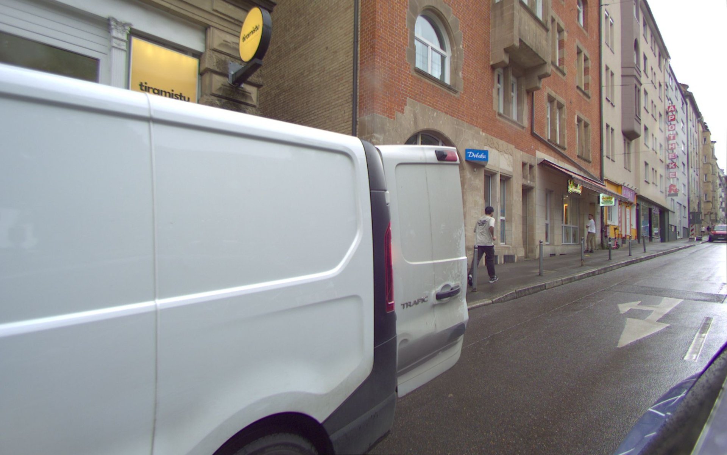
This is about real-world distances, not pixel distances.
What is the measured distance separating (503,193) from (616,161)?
1455 centimetres

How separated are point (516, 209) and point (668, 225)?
34.0 meters

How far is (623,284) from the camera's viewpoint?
9.52 metres

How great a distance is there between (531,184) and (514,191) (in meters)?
1.63

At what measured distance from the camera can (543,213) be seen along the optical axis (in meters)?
15.3

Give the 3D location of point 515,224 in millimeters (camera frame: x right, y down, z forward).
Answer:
(5677, 52, 13568)

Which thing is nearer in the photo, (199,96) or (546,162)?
(199,96)

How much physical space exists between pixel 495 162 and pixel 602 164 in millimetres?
12610

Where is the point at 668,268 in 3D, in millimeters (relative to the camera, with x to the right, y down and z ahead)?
(11179, 1562, 13548)

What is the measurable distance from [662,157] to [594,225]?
21383mm

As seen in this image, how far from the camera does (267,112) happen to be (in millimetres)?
1407

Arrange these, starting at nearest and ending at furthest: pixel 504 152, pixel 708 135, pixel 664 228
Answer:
1. pixel 504 152
2. pixel 664 228
3. pixel 708 135

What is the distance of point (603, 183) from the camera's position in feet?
62.5

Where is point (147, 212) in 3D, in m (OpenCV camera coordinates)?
(-0.62, -0.03, 1.10)

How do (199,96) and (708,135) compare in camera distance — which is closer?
(199,96)

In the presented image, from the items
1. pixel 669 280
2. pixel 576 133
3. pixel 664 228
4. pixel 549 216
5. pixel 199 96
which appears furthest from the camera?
pixel 664 228

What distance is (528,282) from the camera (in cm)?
856

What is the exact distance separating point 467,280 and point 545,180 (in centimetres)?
912

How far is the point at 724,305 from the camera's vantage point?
7072 millimetres

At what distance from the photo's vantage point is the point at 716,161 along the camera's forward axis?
251 feet

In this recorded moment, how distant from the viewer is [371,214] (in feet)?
5.68

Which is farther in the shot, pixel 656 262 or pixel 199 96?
pixel 656 262

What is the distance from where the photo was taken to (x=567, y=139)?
17.4m
